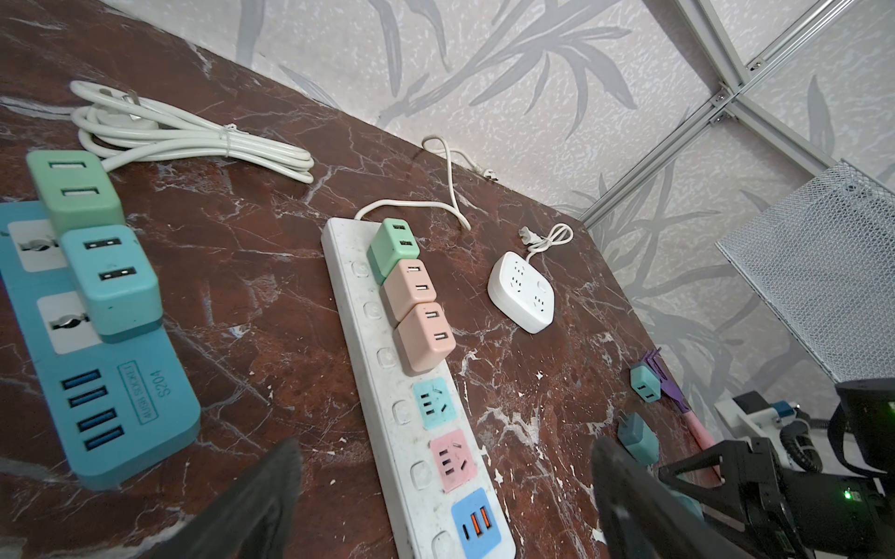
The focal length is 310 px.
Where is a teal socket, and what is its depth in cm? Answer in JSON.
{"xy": [393, 245], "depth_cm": 27.1}
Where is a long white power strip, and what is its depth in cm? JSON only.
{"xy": [452, 525], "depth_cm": 21.6}
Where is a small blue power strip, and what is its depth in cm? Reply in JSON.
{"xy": [122, 402], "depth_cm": 16.1}
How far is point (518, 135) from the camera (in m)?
0.64
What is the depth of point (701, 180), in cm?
68.5
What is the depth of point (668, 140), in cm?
72.5
